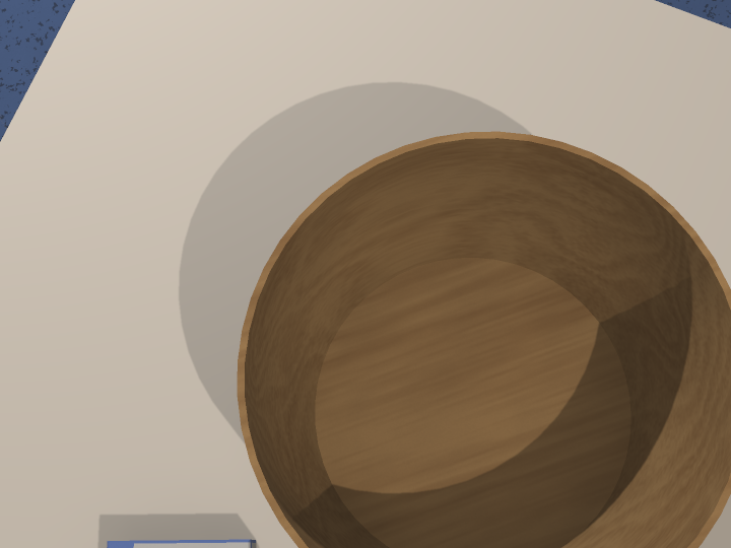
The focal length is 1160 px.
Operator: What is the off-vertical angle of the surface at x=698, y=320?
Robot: 6 degrees.
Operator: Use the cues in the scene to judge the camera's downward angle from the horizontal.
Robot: 76 degrees.
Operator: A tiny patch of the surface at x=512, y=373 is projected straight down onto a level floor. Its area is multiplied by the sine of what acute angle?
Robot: 90 degrees.
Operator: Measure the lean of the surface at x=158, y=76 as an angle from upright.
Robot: 90 degrees.
